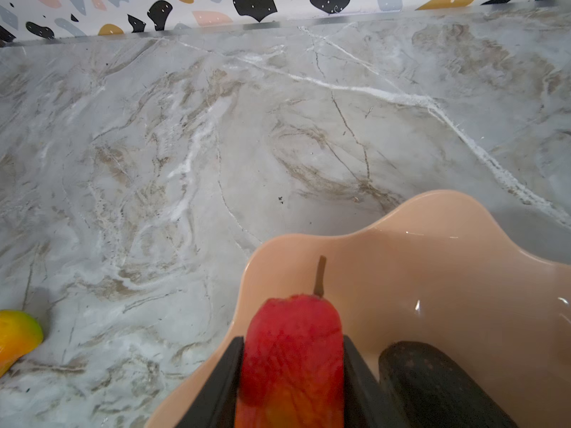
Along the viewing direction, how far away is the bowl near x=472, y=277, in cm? 12.8 centimetres
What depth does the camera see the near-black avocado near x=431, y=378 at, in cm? 11.4 centimetres
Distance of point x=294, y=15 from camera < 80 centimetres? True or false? true
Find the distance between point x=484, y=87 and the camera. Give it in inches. 8.3 inches
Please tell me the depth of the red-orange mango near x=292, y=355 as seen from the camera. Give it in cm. 7.3 centimetres
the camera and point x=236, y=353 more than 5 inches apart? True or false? false
